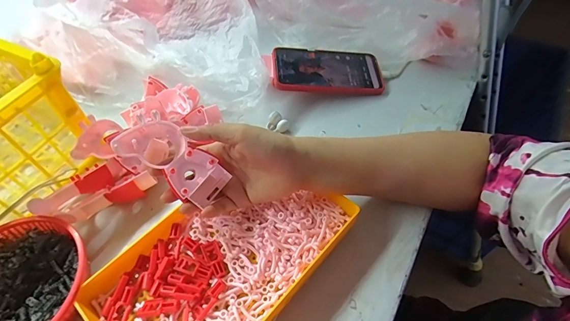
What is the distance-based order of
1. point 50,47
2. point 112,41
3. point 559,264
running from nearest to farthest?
point 559,264
point 112,41
point 50,47

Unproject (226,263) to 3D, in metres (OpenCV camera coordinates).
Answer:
(-0.058, 0.103, 0.323)

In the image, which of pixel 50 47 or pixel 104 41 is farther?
pixel 50 47

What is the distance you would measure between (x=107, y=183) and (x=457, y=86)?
488 mm

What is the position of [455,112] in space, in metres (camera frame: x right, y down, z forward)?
(0.236, -0.066, 0.446)

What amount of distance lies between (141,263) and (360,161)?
0.245m

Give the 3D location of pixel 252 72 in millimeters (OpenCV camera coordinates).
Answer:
(-43, -117, 427)

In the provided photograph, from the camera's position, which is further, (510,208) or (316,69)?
(316,69)

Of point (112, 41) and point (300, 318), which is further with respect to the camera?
point (112, 41)

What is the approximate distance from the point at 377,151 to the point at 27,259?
0.371 metres

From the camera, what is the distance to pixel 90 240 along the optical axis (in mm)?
372

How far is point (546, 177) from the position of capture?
279mm

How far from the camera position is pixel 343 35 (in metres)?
0.509

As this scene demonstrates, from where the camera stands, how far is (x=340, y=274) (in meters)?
0.330

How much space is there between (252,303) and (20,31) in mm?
569

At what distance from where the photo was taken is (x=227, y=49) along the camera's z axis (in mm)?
501

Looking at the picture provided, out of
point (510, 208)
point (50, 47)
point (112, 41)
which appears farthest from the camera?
point (50, 47)

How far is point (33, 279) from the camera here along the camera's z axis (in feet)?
1.029

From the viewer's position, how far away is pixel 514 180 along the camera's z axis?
0.986 feet

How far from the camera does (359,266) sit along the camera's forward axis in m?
0.334

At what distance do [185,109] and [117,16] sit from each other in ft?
0.542

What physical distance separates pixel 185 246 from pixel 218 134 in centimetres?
12.4

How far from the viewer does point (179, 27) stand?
0.520 metres
